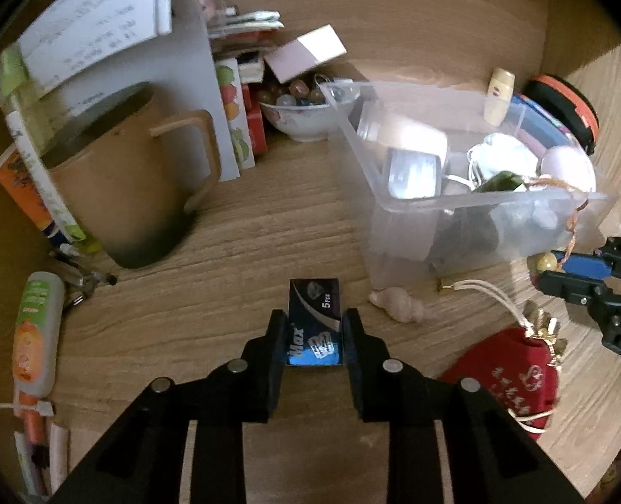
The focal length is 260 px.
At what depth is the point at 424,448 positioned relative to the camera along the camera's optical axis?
0.04 metres

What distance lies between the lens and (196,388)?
0.223ft

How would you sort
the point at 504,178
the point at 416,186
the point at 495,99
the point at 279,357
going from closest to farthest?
the point at 279,357 < the point at 416,186 < the point at 504,178 < the point at 495,99

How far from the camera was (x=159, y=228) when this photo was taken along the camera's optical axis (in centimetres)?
14.8

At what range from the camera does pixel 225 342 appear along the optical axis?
5.14 inches

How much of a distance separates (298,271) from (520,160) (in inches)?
7.90

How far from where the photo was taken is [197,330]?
13.5cm

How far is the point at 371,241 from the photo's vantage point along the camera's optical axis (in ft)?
0.42

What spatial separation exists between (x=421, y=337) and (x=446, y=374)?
1.03 inches

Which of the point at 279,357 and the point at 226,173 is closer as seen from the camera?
the point at 279,357

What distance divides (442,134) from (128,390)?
0.876ft

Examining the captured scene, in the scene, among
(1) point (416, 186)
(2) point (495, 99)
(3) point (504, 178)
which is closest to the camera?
(1) point (416, 186)

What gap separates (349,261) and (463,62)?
1.182 ft

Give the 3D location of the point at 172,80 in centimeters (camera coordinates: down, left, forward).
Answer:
(-12.1, 9.8, 13.3)

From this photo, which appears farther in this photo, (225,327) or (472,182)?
(472,182)

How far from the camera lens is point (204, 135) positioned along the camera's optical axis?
0.13 m

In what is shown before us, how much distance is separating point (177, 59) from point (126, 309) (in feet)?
0.58

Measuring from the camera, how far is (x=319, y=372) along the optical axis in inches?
4.69

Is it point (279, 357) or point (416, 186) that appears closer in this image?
point (279, 357)

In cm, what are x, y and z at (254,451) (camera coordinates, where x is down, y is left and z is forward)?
(9.6, 2.8, 9.4)

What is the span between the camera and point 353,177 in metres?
0.14

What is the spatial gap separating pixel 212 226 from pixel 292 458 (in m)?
0.16

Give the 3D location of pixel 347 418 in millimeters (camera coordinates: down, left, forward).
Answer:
(80, -17, 104)
